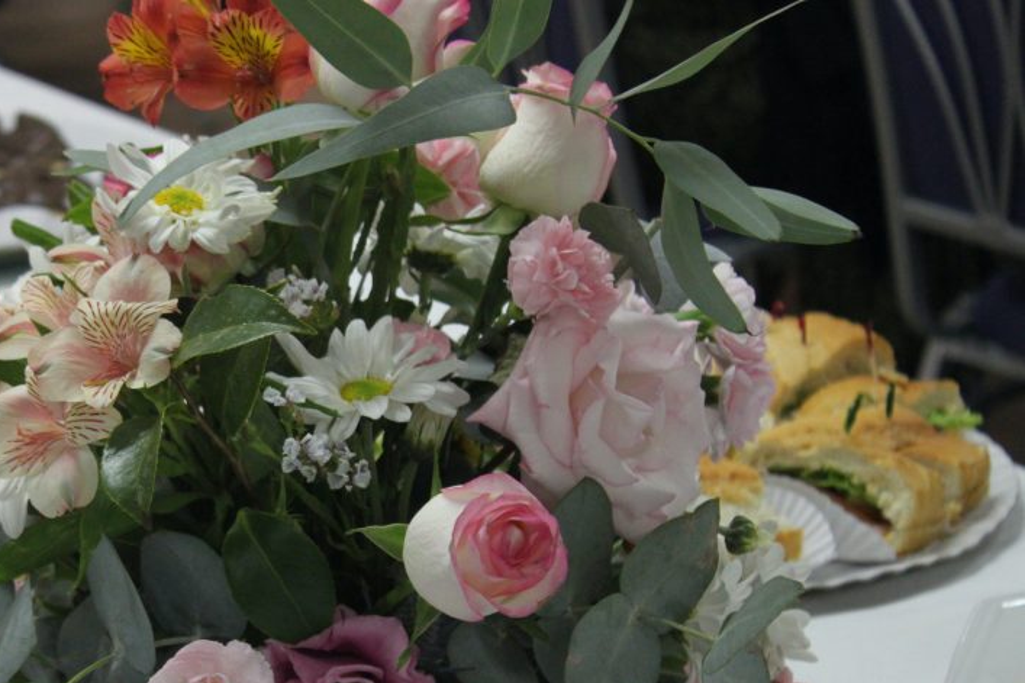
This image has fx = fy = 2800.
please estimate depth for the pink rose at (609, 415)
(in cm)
112.9
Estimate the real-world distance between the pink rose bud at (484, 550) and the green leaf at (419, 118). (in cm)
16.6
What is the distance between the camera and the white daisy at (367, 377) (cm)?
111.9
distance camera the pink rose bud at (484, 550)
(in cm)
104.8
